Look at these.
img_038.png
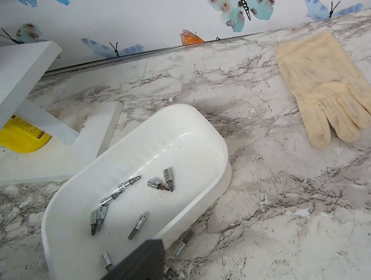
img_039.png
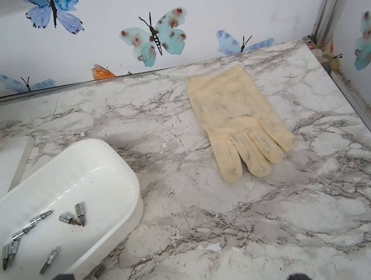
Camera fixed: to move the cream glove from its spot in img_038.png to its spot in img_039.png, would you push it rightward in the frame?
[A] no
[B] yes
A
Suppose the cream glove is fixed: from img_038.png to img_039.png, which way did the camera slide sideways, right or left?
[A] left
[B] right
B
